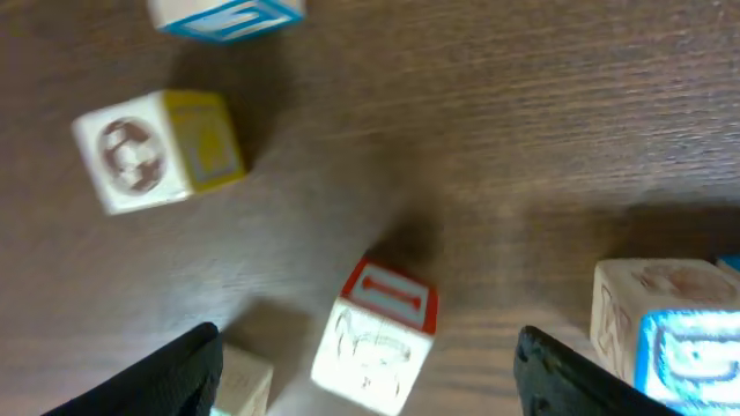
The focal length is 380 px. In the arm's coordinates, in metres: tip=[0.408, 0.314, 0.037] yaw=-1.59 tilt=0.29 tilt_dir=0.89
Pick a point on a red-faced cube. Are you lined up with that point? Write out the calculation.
Red-faced cube: at (392, 294)
Where the gripper would land: (373, 325)
Error right in the image: about 0.003 m
Error up in the image: about 0.003 m
Image right, in the arm's axes = (cos(yaw), sin(yaw)) = (cos(-1.59), sin(-1.59)) = (-0.019, -1.000)
Image up, in the arm's axes = (-sin(yaw), cos(yaw)) = (1.000, -0.019)
Move = error right * image right + error up * image up = 0.003 * (-0.019, -1.000) + 0.003 * (1.000, -0.019) = (0.003, -0.003) m
New position = tip + move = (0.408, 0.314) + (0.003, -0.003) = (0.411, 0.311) m
Length of the move = sqrt(0.003^2 + (-0.003)^2) = 0.004 m
Lined up (within 0.02 m)? 0.004 < 0.02, so yes
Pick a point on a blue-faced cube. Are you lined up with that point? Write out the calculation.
Blue-faced cube: at (676, 348)
Where the gripper would land: (373, 325)
Error right in the image: about 0.072 m
Error up in the image: about 0.005 m (measured in the arm's xy plane; from this camera angle, the point appears below the landing spot)
Image right, in the arm's axes = (cos(yaw), sin(yaw)) = (cos(-1.59), sin(-1.59)) = (-0.019, -1.000)
Image up, in the arm's axes = (-sin(yaw), cos(yaw)) = (1.000, -0.019)
Move = error right * image right + error up * image up = 0.072 * (-0.019, -1.000) + 0.005 * (1.000, -0.019) = (0.004, -0.072) m
New position = tip + move = (0.408, 0.314) + (0.004, -0.072) = (0.412, 0.242) m
Length of the move = sqrt(0.004^2 + (-0.072)^2) = 0.072 m
Lined up (within 0.02 m)? 0.072 >= 0.02, so no
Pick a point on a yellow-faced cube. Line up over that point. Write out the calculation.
Yellow-faced cube: at (156, 151)
Where the gripper would land: (373, 325)
Error right in the image: about -0.062 m
Error up in the image: about 0.046 m
Image right, in the arm's axes = (cos(yaw), sin(yaw)) = (cos(-1.59), sin(-1.59)) = (-0.019, -1.000)
Image up, in the arm's axes = (-sin(yaw), cos(yaw)) = (1.000, -0.019)
Move = error right * image right + error up * image up = -0.062 * (-0.019, -1.000) + 0.046 * (1.000, -0.019) = (0.047, 0.061) m
New position = tip + move = (0.408, 0.314) + (0.047, 0.061) = (0.455, 0.375) m
Length of the move = sqrt(0.047^2 + 0.061^2) = 0.077 m
Lined up before moving (within 0.02 m)? 0.077 >= 0.02, so no
